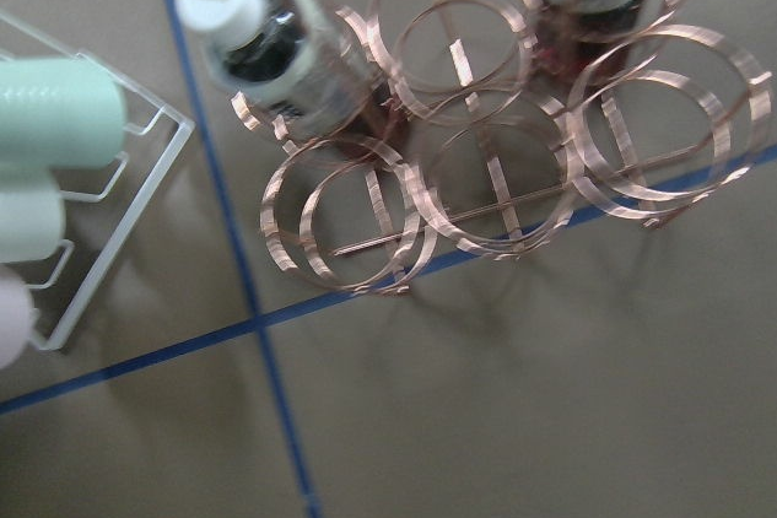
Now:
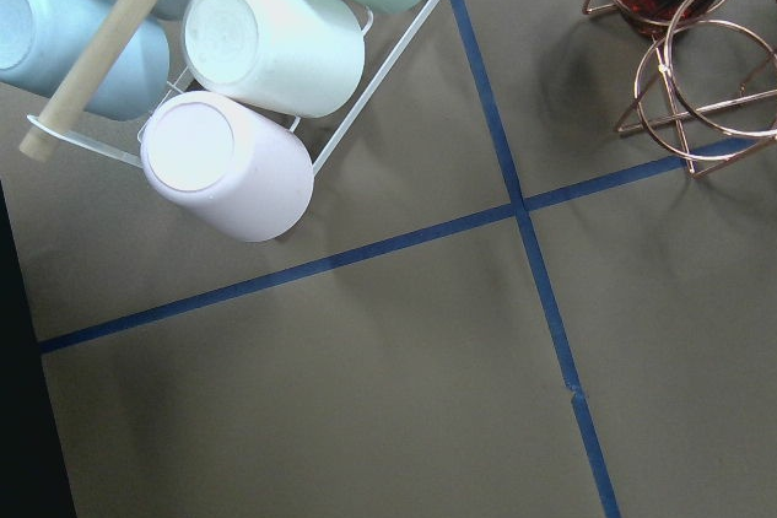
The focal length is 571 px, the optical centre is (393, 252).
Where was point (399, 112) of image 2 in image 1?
[159, 236]
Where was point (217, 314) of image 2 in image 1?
[16, 421]
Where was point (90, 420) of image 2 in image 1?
out of view
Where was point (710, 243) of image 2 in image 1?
[422, 357]
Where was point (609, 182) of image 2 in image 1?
[334, 299]
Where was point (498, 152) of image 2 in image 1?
[240, 272]
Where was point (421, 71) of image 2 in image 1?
[177, 198]
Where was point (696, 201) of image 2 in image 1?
[409, 317]
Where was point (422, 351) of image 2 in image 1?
[178, 458]
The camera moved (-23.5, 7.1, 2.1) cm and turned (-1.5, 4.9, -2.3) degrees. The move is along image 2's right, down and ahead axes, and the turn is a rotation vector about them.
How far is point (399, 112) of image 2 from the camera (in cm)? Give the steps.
Match in image 1: (159, 236)
Lens distortion: small
Without the rotation = (159, 236) rotated by (1.5, -4.9, 2.3) degrees = (101, 209)
Disparity in x = 101 - 399 = -298 px
Pixels from centre = 101 - 393 = -292 px
Depth = (focal length * move right - pixels from centre * move ahead) / disparity = (571 * (-23.5) - (-292) * 2.1) / (-298) = (-13418.5 - (-613.2)) / (-298) = -12805.3 / (-298) = 43.0 cm
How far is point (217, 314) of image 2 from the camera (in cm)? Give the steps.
Match in image 1: (16, 421)
Lens distortion: small
Without the rotation = (16, 421) rotated by (1.5, -4.9, 2.3) degrees = (-62, 398)
Disparity in x = -62 - 217 = -279 px
Pixels from centre = -62 - 393 = -455 px
Depth = (focal length * move right - pixels from centre * move ahead) / disparity = (571 * (-23.5) - (-455) * 2.1) / (-279) = (-13418.5 - (-955.5)) / (-279) = -12463 / (-279) = 44.7 cm
